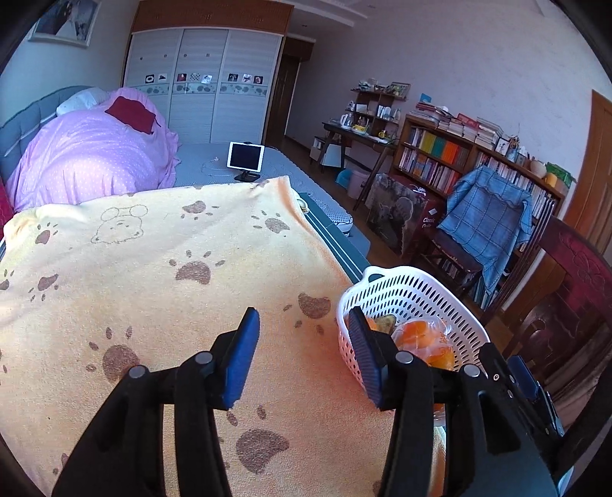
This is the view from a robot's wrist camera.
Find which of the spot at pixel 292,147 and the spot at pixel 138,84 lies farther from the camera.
spot at pixel 292,147

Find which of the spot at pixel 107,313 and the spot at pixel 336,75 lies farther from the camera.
spot at pixel 336,75

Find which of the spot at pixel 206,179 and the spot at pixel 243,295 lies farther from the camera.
spot at pixel 206,179

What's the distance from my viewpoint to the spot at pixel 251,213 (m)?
0.40

